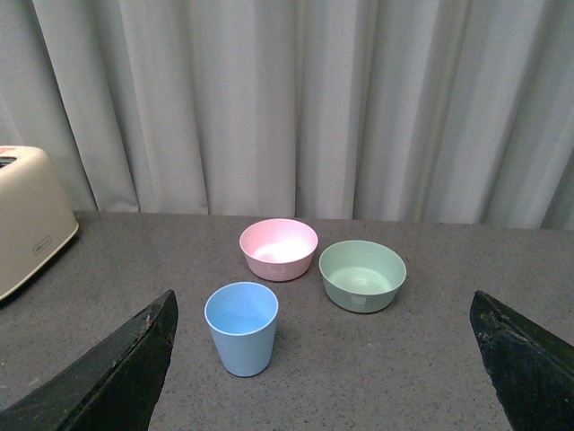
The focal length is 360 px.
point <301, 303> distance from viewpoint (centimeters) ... 49.7
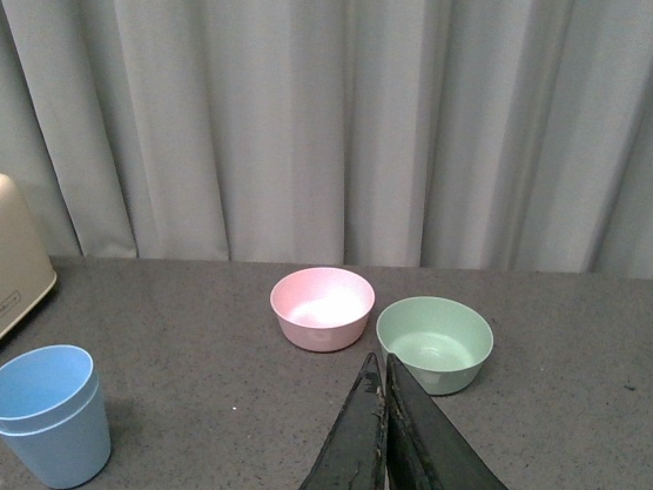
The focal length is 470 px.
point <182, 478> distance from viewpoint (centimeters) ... 38.4
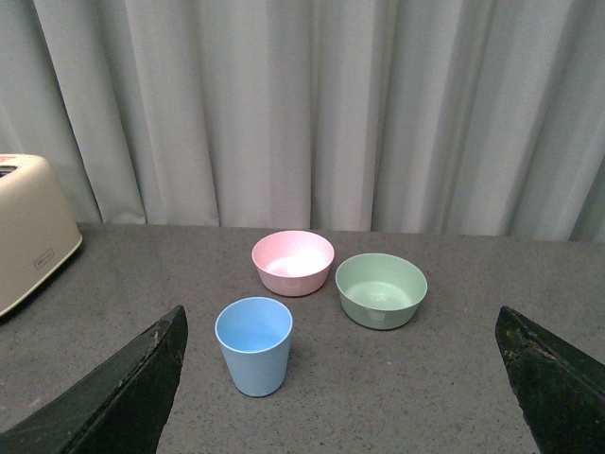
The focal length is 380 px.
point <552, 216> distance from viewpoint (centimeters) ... 68.4
